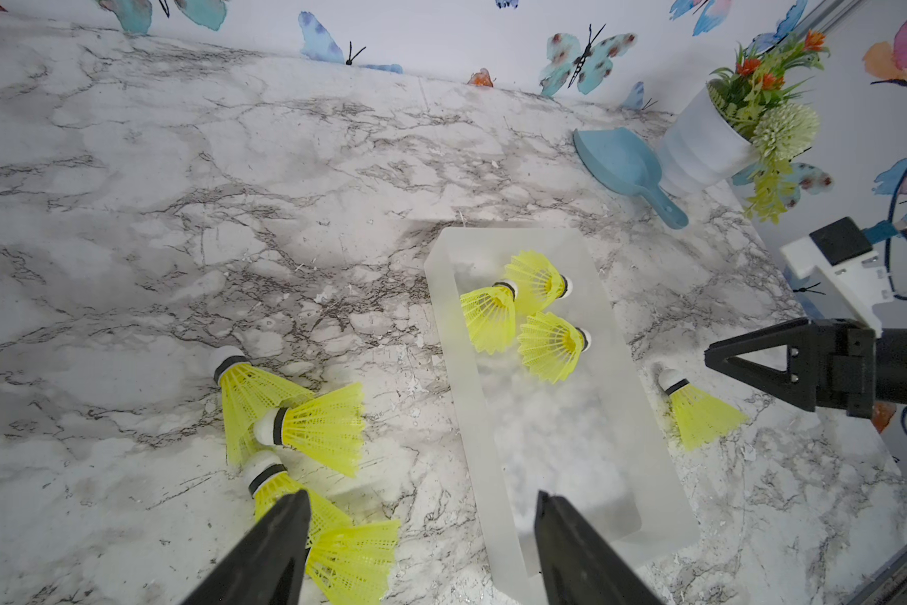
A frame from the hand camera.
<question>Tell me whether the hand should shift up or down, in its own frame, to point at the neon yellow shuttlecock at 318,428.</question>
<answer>down</answer>
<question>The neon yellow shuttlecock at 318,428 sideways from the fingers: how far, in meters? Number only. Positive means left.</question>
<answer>0.073</answer>
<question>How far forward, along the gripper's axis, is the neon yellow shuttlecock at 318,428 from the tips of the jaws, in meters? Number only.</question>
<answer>0.124</answer>
